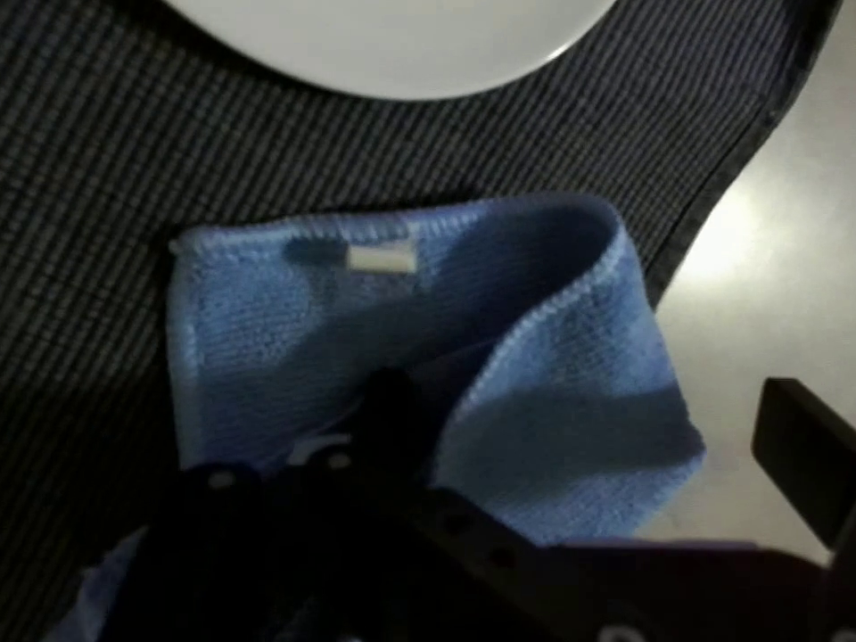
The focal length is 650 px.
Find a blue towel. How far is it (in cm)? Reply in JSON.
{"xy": [538, 462], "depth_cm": 14.8}
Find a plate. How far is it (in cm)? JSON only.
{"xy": [403, 50], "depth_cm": 13.9}
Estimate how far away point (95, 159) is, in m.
0.130
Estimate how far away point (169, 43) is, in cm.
13.1
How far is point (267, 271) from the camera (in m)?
0.142
